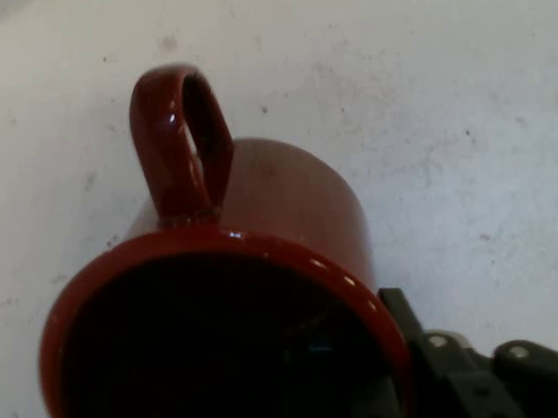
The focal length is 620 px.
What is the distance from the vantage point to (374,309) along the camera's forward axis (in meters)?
0.132

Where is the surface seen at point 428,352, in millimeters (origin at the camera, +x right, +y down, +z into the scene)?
(31, 30, 133)

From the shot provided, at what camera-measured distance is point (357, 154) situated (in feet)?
0.905

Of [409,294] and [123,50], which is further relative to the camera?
[123,50]

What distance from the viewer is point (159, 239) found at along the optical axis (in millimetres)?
126

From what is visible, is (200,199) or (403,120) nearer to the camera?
(200,199)

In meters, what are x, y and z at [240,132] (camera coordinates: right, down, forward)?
(-0.018, -0.035, 0.289)

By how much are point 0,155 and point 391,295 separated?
0.736ft

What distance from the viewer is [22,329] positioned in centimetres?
28.7

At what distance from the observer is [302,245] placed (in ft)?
0.417

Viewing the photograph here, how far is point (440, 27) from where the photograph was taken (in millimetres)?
282

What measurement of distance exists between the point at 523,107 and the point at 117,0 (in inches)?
7.86

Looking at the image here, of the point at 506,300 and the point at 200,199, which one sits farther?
the point at 506,300

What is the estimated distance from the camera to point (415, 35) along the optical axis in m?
0.283

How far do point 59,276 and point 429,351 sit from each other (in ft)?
0.673

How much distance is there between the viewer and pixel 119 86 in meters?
0.306

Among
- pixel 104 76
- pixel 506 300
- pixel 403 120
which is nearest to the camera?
pixel 506 300

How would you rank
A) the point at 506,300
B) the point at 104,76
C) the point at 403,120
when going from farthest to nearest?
the point at 104,76
the point at 403,120
the point at 506,300

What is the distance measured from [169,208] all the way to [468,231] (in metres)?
0.162

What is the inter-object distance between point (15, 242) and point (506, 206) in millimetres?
223

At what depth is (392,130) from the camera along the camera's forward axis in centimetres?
27.6

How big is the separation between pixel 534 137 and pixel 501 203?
3.1 centimetres

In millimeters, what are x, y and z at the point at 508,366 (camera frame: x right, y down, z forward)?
(48, 33, 133)
